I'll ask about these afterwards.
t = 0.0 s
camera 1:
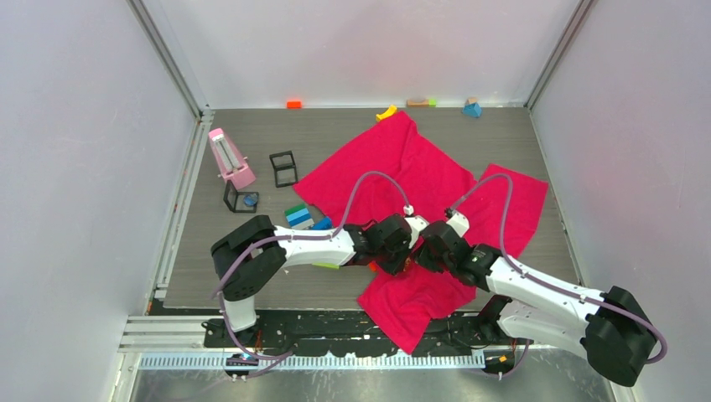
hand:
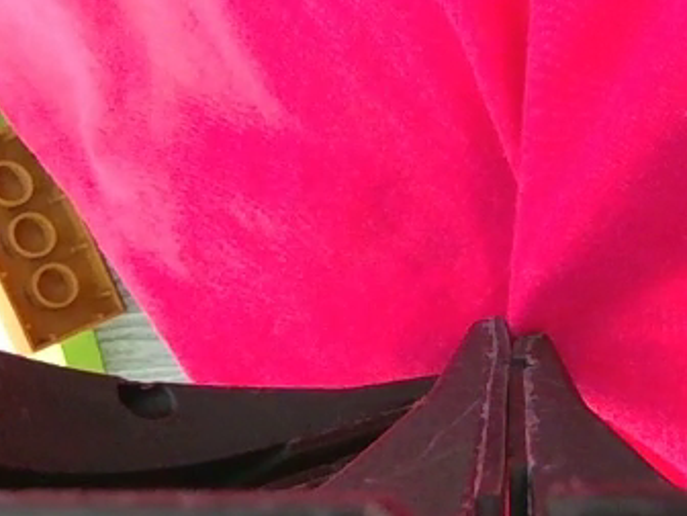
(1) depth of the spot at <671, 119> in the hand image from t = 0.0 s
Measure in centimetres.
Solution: 13.7
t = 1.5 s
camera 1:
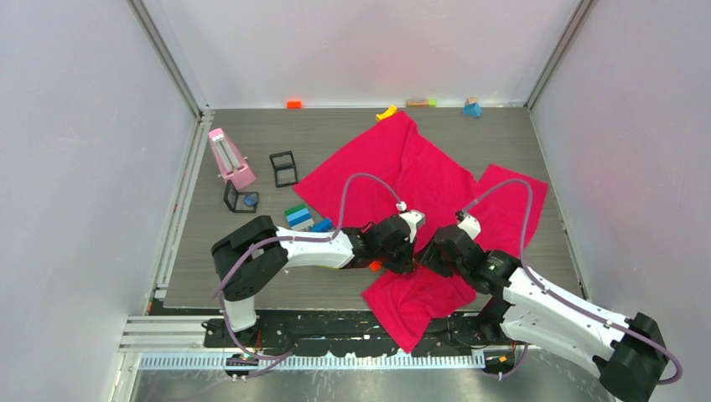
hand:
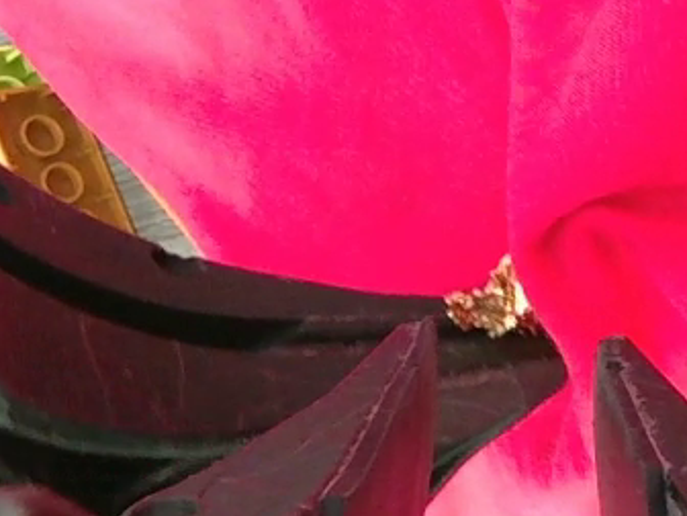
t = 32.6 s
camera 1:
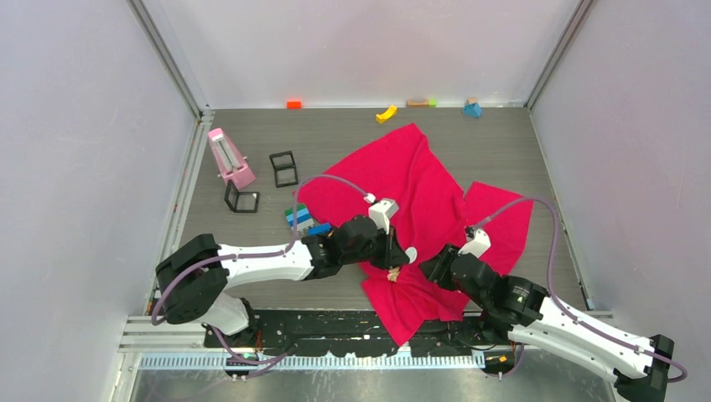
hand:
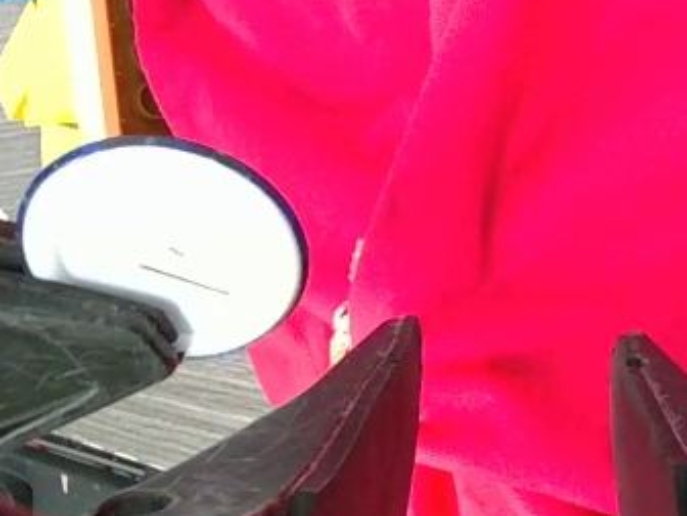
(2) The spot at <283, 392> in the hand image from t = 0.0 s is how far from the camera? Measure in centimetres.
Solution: 15.9
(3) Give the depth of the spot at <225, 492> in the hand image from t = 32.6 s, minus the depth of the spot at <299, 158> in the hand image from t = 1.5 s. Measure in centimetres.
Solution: -15.8
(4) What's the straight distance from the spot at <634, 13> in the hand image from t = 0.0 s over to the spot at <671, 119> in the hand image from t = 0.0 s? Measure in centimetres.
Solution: 1.8
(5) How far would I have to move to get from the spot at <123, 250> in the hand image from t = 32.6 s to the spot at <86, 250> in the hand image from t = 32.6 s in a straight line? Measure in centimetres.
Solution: 0.6
